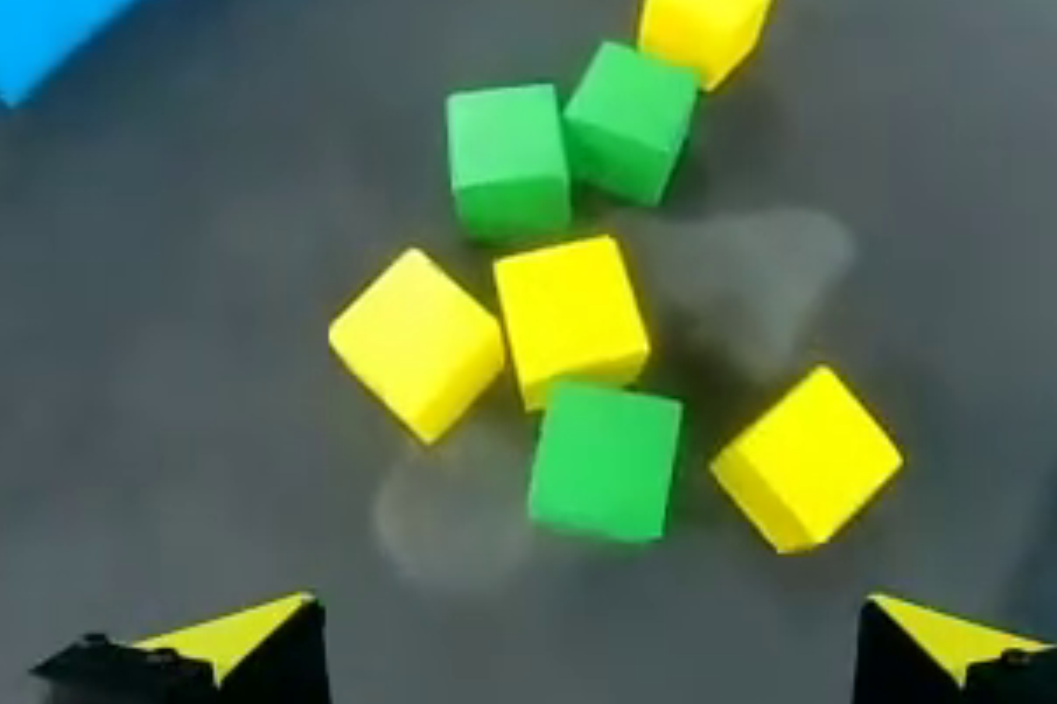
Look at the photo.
width (the small green cube @ (607, 453)) - 3 cm
